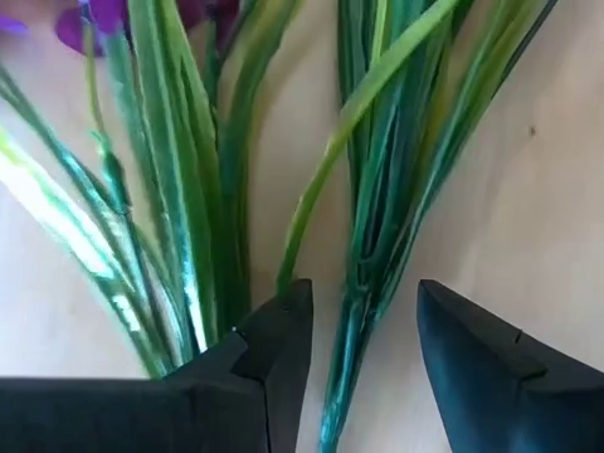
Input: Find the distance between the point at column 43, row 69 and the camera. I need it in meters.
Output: 0.112 m or so.
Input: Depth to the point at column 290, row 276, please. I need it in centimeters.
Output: Around 11.4 cm.
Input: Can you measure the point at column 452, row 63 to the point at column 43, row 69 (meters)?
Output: Around 0.109 m, point to point.
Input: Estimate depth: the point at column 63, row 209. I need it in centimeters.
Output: It's 11.3 cm away.
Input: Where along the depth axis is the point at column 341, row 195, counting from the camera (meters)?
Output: Approximately 0.113 m.
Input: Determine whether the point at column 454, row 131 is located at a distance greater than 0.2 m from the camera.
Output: No
